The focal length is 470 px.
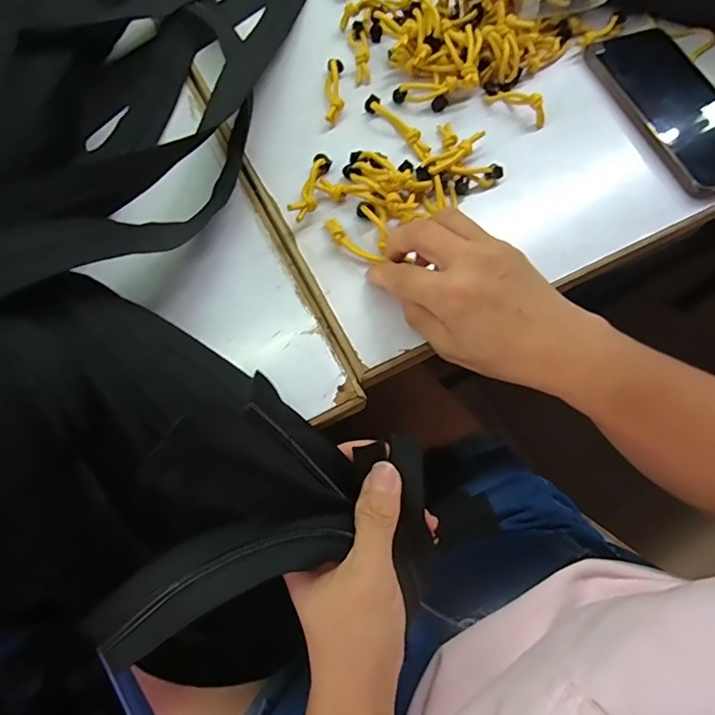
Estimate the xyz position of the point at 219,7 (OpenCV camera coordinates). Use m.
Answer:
(-0.117, -0.296, 0.385)

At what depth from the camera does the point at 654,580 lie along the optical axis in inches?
11.19

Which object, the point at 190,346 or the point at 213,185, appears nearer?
the point at 190,346

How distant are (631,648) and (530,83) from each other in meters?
0.39

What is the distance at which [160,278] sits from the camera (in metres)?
0.30

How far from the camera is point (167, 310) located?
0.29m

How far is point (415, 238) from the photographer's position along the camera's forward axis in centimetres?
26.1

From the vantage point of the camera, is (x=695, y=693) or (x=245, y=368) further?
(x=245, y=368)

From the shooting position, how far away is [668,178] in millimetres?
348

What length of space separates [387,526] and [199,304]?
7.04 inches

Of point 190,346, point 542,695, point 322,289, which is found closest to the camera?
point 542,695

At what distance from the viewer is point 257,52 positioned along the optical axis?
372mm

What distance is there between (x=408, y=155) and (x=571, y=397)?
0.21m

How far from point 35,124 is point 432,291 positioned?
241 mm

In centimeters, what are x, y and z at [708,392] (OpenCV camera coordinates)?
(20.2, 2.0, 27.5)

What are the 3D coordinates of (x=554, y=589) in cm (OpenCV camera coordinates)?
(11.4, 13.5, 28.0)

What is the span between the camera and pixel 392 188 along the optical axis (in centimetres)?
30.7

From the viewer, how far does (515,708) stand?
20.7cm

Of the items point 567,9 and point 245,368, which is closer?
point 245,368

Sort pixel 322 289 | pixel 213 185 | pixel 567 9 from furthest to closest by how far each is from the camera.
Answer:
pixel 567 9
pixel 213 185
pixel 322 289

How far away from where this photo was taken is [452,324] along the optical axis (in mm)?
251

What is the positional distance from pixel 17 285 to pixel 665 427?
0.34 m

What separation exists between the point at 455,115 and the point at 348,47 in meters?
0.11
